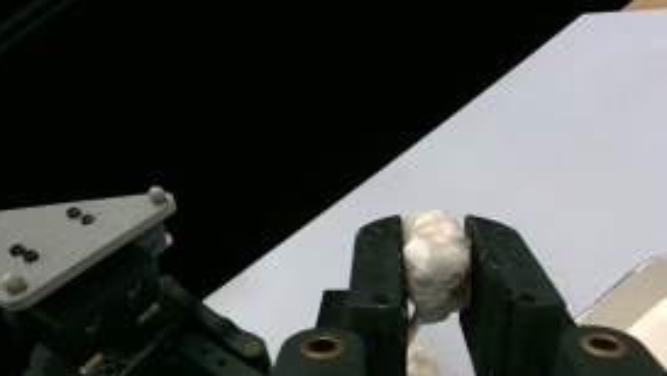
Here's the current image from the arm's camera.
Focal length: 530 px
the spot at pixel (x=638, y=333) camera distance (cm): 21.2
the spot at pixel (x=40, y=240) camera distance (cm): 18.3
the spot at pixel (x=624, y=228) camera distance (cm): 27.1
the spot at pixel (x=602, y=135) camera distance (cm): 35.4
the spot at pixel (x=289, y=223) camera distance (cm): 115.9
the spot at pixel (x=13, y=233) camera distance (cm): 18.5
